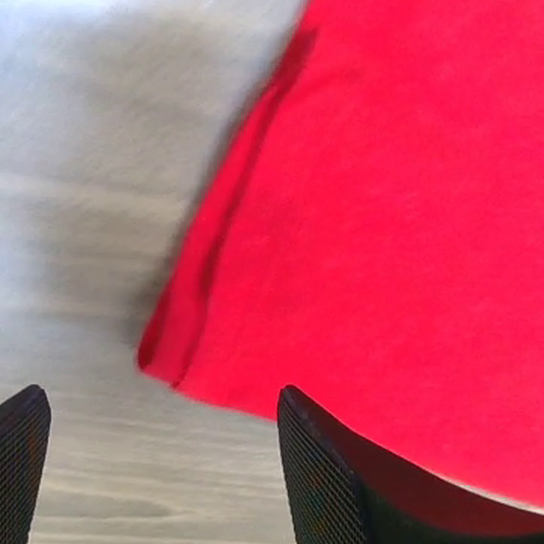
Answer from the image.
### To center the gripper on the red cloth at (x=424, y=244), go left or right? Reply in plain English.
The lateral correction needed for the red cloth is to the right.

